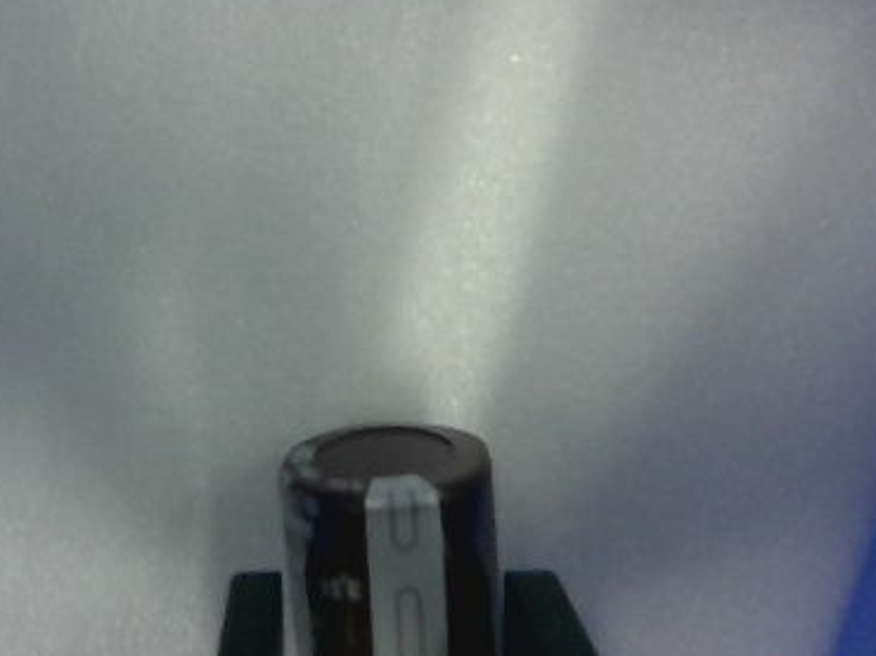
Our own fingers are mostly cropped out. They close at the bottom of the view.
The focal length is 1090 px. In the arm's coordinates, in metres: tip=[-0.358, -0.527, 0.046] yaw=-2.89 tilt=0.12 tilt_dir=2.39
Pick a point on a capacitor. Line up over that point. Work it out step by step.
Capacitor: pixel (387, 500)
Where the gripper would land: (393, 638)
Gap right in the picture ~ -0.003 m
Gap up in the picture ~ 0.028 m
Picture right, in the arm's axes = (cos(yaw), sin(yaw)) = (cos(-2.89), sin(-2.89)) = (-0.969, -0.249)
Picture up, in the arm's axes = (-sin(yaw), cos(yaw)) = (0.249, -0.969)
Move = gap right * picture right + gap up * picture up = -0.003 * (-0.969, -0.249) + 0.028 * (0.249, -0.969) = (0.010, -0.026) m
Goal = tip + move = (-0.358, -0.527) + (0.010, -0.026) = (-0.348, -0.553) m
Distance to move = sqrt(0.010**2 + (-0.026)**2) = 0.028 m
Already lined up (within 0.02 m)? 0.028 >= 0.02, so no
